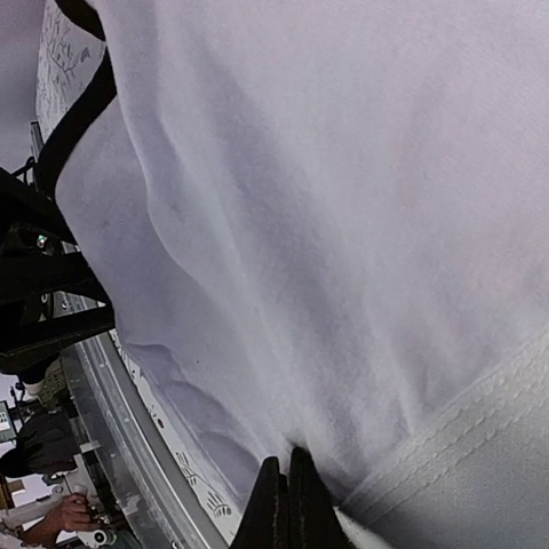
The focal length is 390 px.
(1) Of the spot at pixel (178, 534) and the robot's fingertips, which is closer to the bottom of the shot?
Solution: The spot at pixel (178, 534)
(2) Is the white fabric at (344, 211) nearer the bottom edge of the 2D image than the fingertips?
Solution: No
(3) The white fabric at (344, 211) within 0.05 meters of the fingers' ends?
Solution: No
